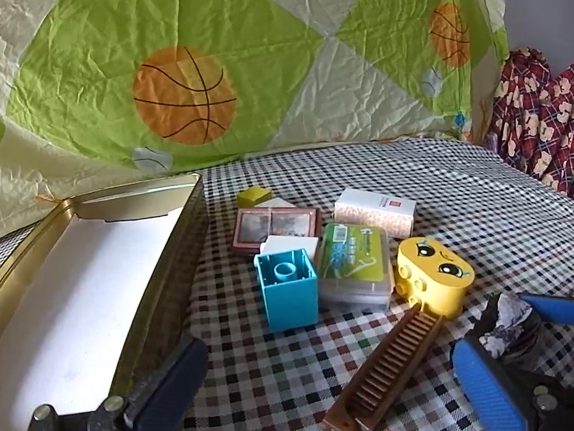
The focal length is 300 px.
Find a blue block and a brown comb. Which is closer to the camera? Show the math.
Blue block: pixel (288, 276), depth ~ 16.9 cm
Brown comb: pixel (385, 372), depth ~ 14.5 cm
Depths: 14.5 < 16.9
Closer to the camera: brown comb
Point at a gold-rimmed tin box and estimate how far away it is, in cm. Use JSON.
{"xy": [145, 232], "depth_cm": 27.4}
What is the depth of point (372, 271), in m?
0.196
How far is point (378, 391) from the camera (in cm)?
13.6
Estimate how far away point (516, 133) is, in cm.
63.9
